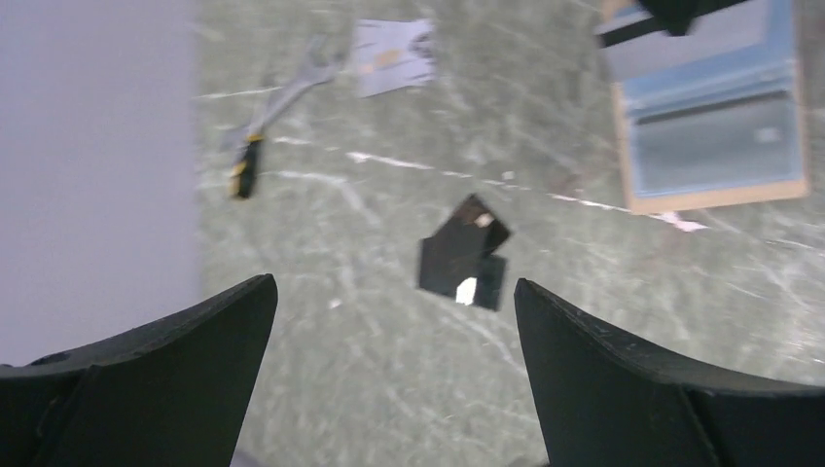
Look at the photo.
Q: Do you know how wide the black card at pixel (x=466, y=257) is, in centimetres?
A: I'd put it at 7.9 centimetres.
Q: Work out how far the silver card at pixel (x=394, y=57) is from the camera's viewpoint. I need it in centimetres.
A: It's about 40.2 centimetres away.
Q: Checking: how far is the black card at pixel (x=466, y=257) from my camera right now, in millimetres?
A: It's about 404 millimetres away.
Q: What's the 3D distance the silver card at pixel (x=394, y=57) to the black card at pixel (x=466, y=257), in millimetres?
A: Straight line: 204 millimetres.
